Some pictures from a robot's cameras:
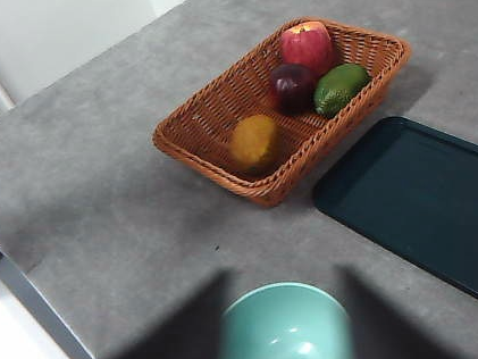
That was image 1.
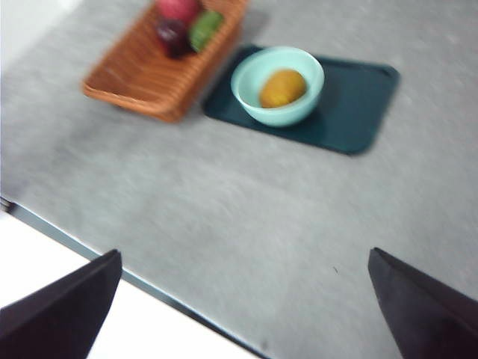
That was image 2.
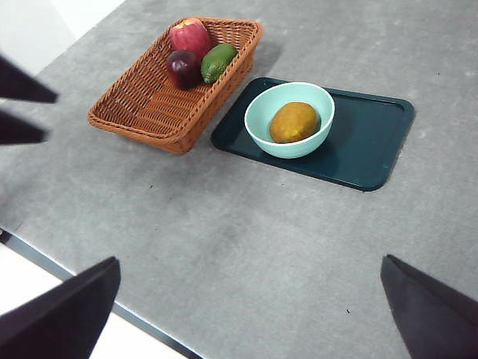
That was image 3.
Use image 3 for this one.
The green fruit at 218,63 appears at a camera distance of 582 mm.
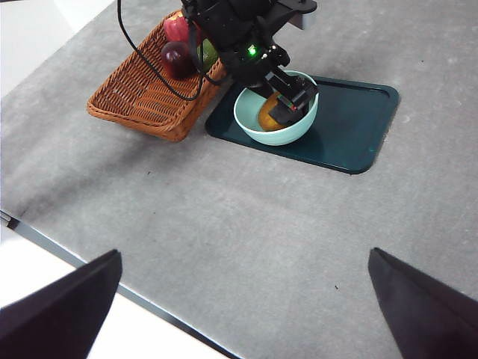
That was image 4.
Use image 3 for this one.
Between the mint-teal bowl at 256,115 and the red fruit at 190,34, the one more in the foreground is the mint-teal bowl.
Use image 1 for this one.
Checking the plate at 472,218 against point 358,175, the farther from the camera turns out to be point 358,175.
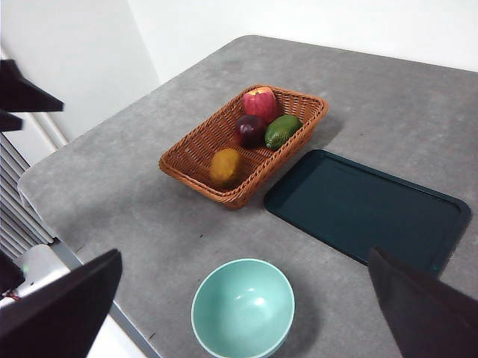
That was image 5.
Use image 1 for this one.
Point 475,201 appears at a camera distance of 493 mm.
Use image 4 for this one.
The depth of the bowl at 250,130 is 479 mm.
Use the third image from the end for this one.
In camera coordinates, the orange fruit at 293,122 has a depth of 476 mm.
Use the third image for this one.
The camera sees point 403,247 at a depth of 385 mm.
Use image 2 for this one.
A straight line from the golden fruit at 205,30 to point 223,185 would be 273 mm long.
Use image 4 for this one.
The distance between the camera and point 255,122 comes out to 494 mm.
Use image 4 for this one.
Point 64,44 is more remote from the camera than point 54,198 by 314 mm.
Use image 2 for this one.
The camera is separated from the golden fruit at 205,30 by 556 mm.
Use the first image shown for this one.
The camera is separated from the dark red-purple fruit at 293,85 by 602 mm.
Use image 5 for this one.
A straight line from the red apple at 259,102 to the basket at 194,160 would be 167 mm long.
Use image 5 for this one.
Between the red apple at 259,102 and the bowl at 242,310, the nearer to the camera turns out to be the bowl.
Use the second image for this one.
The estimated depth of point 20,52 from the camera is 776 mm.
